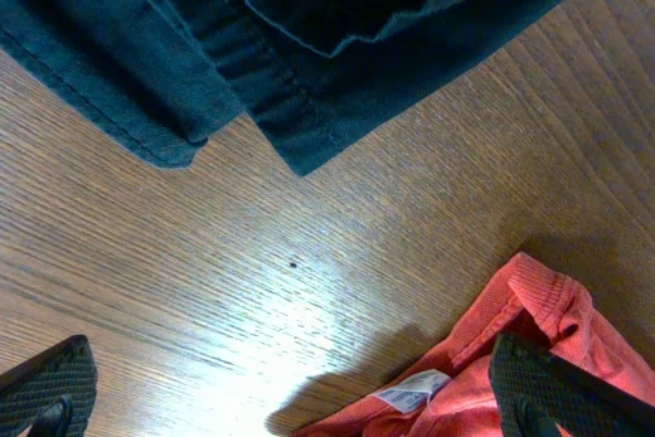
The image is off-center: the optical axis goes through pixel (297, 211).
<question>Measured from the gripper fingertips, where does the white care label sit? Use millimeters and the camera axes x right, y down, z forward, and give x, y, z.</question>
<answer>(58, 54, 101)</answer>
